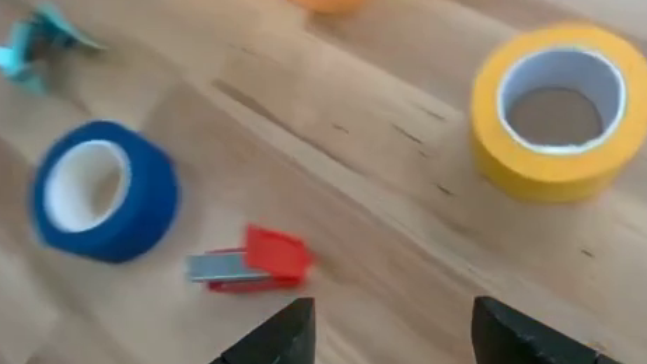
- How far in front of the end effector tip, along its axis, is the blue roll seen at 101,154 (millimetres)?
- 121mm.
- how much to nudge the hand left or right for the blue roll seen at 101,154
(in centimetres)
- 13.4cm left.
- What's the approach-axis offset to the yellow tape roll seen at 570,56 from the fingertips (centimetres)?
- 8.1cm.
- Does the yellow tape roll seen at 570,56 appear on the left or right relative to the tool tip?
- Right.
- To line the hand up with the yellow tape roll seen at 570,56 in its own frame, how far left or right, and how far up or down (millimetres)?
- 67mm right, 60mm up.
